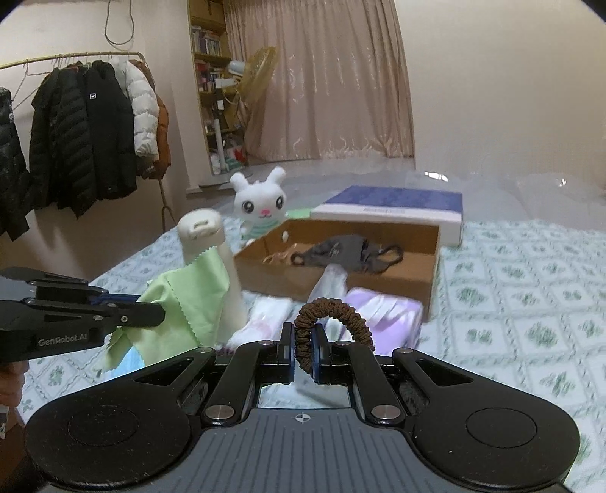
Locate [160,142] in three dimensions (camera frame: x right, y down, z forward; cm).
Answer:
(-70.4, -59.7, 119.6)

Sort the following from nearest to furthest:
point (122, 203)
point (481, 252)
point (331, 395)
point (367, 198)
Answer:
point (331, 395) < point (481, 252) < point (367, 198) < point (122, 203)

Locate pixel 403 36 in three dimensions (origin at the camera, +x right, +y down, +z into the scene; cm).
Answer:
(48.8, -108.6, 97.8)

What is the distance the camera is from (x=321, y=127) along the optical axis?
2.050 m

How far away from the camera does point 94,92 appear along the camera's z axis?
793mm

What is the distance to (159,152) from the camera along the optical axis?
1.212 meters

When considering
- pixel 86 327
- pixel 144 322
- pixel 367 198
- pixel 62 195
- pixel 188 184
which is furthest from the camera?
pixel 188 184

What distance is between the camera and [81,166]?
2.712 feet

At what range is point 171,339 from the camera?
201 mm

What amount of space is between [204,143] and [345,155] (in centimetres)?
108.5

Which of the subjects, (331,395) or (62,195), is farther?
(62,195)

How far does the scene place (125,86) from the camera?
0.958 m

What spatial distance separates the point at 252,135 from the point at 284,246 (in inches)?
77.94

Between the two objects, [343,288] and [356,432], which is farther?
[343,288]

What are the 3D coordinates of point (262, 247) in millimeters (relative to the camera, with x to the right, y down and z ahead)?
(-79, -31, 567)

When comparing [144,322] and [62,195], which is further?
[62,195]

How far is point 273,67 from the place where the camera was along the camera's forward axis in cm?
153.9

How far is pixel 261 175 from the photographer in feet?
5.908

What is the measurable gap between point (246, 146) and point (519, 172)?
2.100 m

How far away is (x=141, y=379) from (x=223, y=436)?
0.035m

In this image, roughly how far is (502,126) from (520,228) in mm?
839

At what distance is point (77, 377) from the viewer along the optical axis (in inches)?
12.57

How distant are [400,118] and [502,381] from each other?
6.421 ft
